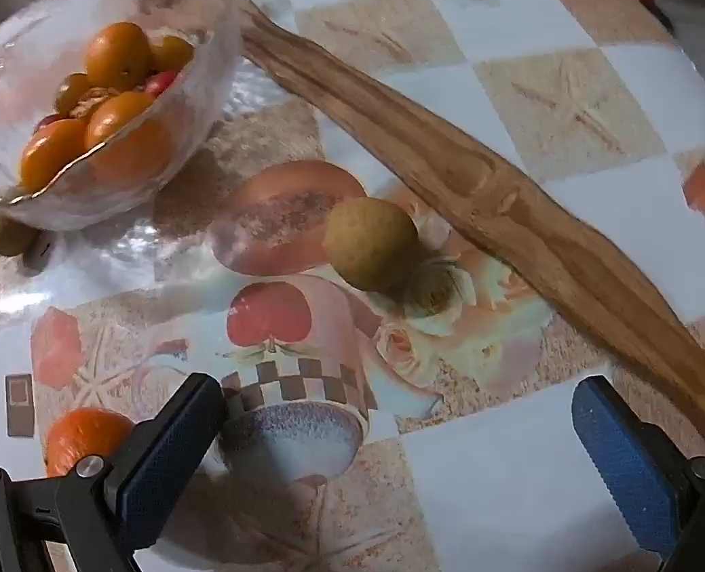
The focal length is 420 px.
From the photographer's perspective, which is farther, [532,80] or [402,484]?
[532,80]

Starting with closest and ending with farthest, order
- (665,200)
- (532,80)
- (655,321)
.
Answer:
(655,321) < (665,200) < (532,80)

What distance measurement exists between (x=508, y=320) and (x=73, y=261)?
0.151 meters

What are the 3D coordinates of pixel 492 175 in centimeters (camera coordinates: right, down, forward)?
(4.0, -3.2, 11.3)

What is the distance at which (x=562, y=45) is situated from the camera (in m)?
0.141

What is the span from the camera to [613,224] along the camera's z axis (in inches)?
4.53

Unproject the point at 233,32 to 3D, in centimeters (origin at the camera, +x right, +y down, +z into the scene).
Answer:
(-4.2, -8.4, 11.9)

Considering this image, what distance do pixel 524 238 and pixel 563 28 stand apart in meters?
0.119

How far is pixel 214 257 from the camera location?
0.126m

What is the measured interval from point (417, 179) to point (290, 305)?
51 millimetres

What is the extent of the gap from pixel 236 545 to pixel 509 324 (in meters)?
0.099

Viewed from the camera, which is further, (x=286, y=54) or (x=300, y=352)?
(x=286, y=54)

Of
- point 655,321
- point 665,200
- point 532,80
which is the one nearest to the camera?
point 655,321

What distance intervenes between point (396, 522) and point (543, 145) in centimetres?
12.7

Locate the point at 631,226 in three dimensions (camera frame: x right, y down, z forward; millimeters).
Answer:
(91, -18, 114)

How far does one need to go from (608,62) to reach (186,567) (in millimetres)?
242

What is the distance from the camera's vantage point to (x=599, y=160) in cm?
12.2

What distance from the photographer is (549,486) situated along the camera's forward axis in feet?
0.310

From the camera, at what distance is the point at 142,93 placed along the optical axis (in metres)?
0.121

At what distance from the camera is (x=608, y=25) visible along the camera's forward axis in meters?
0.143

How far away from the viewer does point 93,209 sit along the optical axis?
0.395 feet

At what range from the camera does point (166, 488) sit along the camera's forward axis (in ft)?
0.255

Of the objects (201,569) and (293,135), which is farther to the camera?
(293,135)
